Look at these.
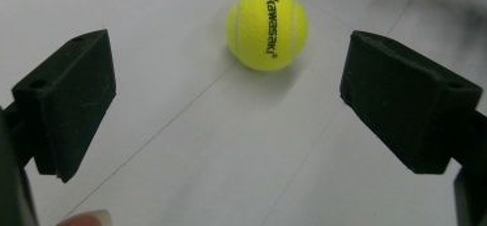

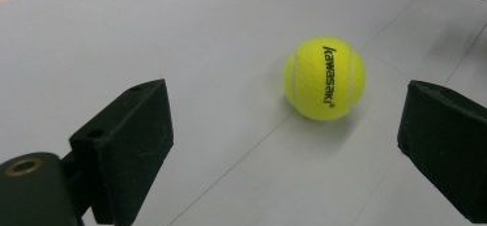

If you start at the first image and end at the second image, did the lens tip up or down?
up
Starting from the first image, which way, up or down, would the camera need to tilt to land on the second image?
up
